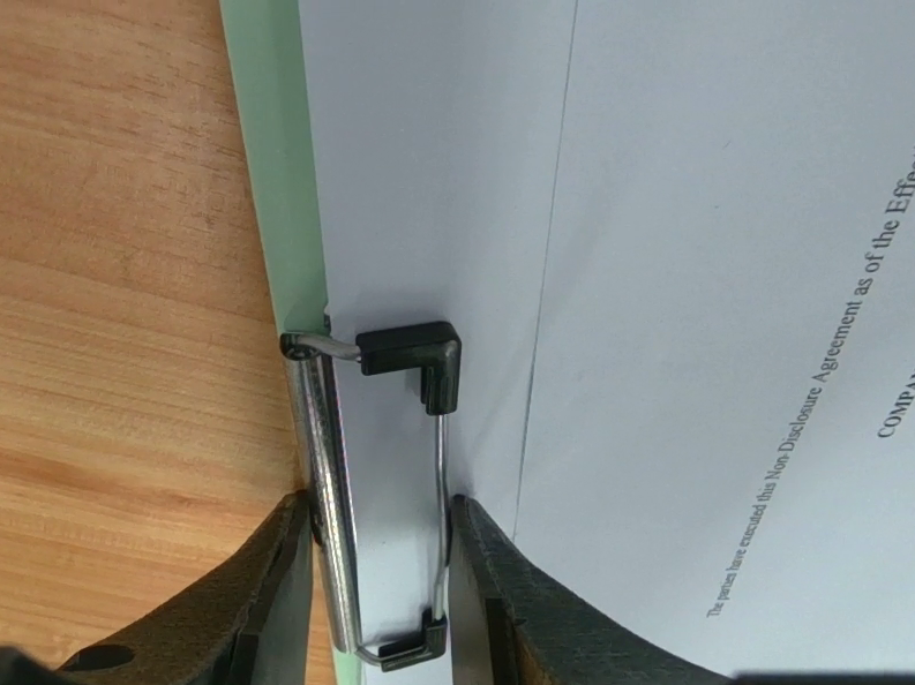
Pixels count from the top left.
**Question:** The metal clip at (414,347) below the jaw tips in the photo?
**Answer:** No.

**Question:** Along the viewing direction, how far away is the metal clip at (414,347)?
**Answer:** 11.8 cm.

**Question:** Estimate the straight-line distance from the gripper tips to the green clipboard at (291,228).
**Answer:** 6.3 cm.

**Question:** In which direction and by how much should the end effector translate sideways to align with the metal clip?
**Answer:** Right: 0.5 cm.

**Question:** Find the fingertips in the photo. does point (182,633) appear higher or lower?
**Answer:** Lower.

